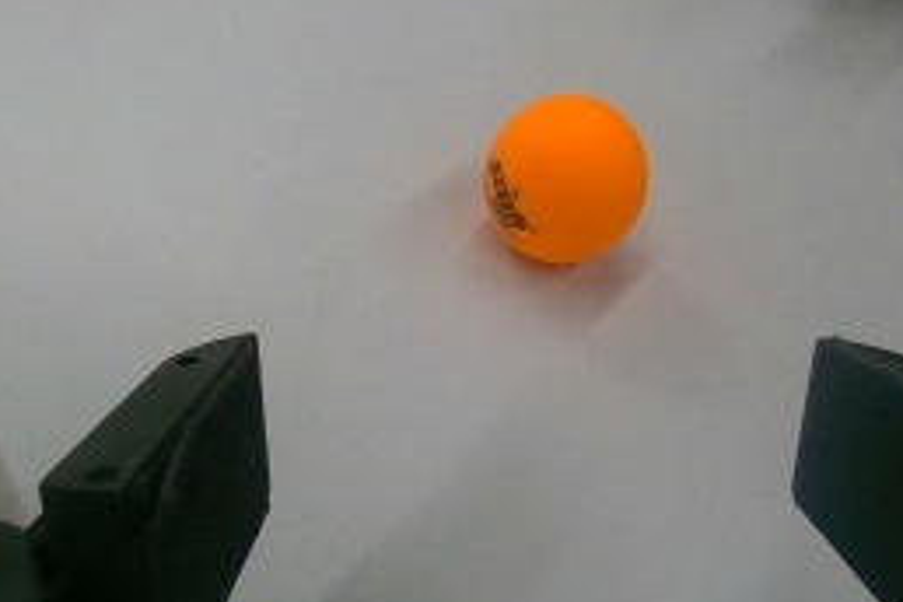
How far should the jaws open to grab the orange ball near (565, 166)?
Around 3.8 centimeters.

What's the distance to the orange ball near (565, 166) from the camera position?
Around 17.2 centimeters.

